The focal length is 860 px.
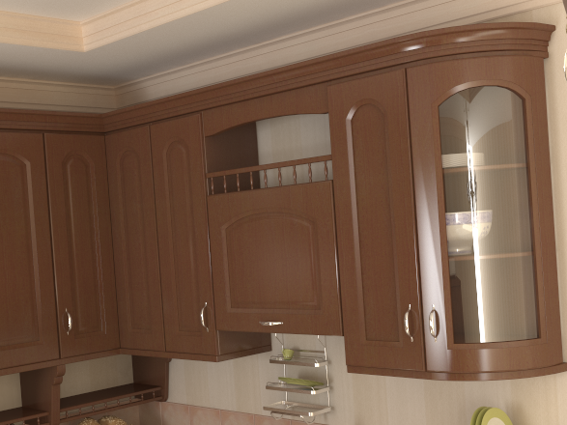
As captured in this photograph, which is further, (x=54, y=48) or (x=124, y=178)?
(x=124, y=178)

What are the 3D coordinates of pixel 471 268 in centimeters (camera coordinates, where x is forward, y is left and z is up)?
(254, -54, -16)

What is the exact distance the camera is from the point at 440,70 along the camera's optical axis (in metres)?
2.55

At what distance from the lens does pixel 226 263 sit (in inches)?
124

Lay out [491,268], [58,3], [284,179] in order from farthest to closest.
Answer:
[284,179] → [58,3] → [491,268]

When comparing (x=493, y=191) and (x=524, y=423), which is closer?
(x=493, y=191)

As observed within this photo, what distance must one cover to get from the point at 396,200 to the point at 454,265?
26 centimetres

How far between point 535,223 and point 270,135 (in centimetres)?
119

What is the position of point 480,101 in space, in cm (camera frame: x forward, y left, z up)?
(254, -56, 32)

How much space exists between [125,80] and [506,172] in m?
1.97

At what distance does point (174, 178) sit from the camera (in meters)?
3.33

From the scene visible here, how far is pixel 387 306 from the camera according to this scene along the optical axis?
2686mm

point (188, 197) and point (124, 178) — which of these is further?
point (124, 178)

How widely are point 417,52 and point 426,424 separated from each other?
1.26m

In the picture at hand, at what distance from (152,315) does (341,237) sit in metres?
1.04

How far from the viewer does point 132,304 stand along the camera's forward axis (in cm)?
354

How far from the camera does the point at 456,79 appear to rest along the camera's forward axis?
8.32ft

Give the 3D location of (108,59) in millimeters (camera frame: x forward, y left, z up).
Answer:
(3405, 698, 611)

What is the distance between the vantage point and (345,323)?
278 centimetres

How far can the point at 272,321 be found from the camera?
300cm

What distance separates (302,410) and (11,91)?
181 cm

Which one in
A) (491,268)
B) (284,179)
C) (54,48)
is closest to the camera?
(491,268)

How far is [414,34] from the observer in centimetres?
255
